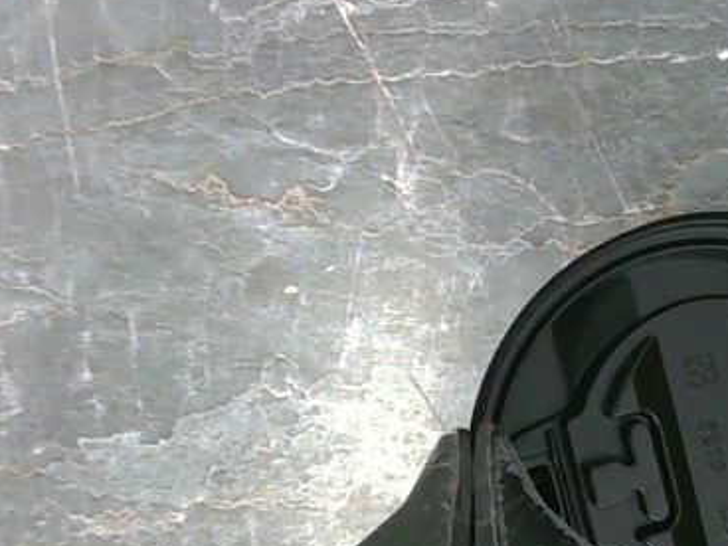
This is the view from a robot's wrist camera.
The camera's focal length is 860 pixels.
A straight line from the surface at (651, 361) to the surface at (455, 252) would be 6 cm long.
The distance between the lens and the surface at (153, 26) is 24 cm.
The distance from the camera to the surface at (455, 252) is 20 cm.
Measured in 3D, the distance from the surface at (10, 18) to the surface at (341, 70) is 10 cm.
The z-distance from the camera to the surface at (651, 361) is 16 cm.
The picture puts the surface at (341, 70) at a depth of 21 cm.
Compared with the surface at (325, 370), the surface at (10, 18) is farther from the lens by 4 cm.
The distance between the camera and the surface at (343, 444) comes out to 21 cm.
